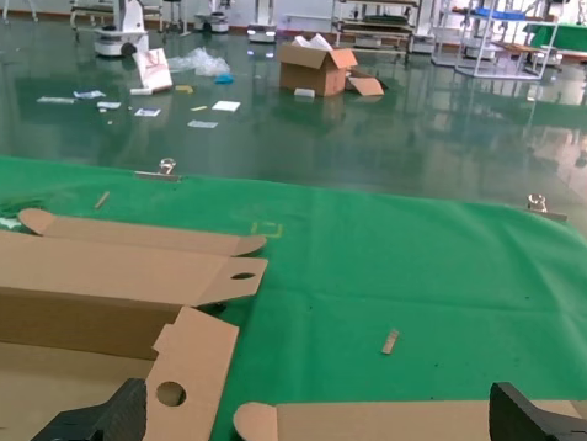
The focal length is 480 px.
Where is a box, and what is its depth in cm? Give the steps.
Position in the image: (313, 69)
Endpoints: (281, 67), (345, 73)
Apparent size = sqrt((345 - 281)^2 + (73 - 67)^2) = 64 px
True size: about 55.8 cm
Depth = focal length * true size / apparent size = 480 * 55.8 / 64 = 418.5 cm
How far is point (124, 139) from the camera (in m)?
2.994
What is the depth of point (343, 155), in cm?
300.5
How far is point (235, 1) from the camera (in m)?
5.636
